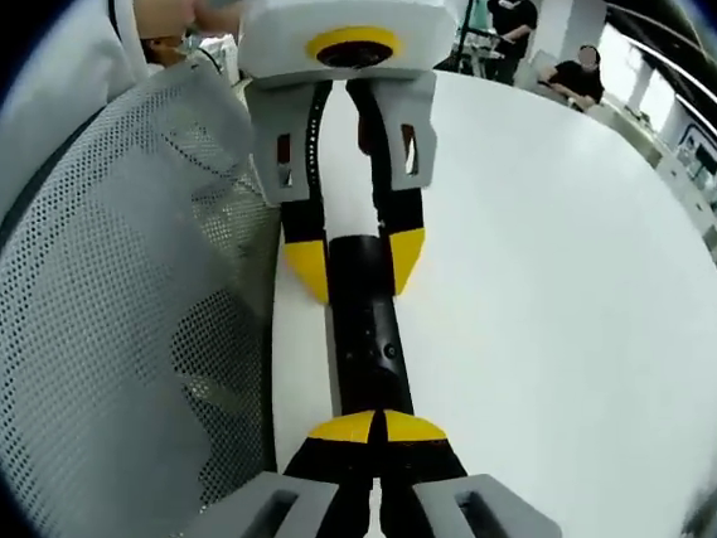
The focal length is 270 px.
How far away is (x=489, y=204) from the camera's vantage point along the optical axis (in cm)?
23.7

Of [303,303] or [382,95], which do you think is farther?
[303,303]

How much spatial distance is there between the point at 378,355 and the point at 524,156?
0.346 metres

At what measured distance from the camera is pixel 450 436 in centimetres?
12.8

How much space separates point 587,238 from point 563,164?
0.175 meters

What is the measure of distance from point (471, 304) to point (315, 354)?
4.49 inches

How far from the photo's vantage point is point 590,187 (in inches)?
10.97

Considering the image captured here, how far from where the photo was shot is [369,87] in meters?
0.114

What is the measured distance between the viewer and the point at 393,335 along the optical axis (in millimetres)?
158

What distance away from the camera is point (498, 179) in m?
0.263

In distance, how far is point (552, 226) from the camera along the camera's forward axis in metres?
0.224

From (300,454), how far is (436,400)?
0.334 ft

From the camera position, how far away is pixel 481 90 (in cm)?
48.7

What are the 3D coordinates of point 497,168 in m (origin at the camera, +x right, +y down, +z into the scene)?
(0.167, -0.126, 0.276)

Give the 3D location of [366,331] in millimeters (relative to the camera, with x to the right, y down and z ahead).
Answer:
(4, 38, 156)

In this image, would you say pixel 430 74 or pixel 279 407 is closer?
pixel 430 74

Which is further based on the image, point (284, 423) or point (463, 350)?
point (463, 350)
